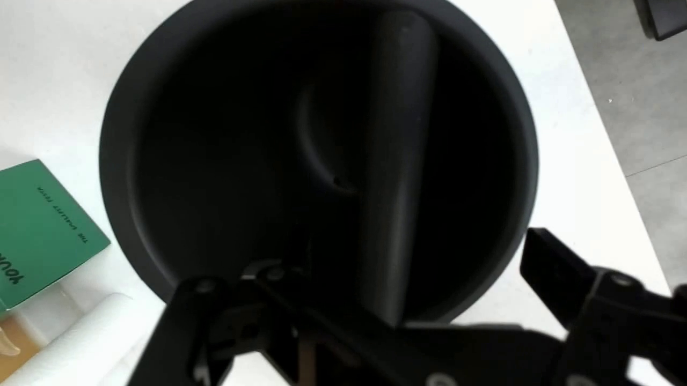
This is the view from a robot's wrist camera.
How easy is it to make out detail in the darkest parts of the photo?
It is hard, because the darkest areas are nearly solid black while the white surface is very bright.
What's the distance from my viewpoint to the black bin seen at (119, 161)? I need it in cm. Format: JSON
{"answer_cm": 15.5}
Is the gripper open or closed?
The gripper looks open, with a wide gap between its two dark parts.
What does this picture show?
A round black container with a long dark rod-like object in it sits on a white surface, with a green box to the left and dark gripper parts along the bottom.
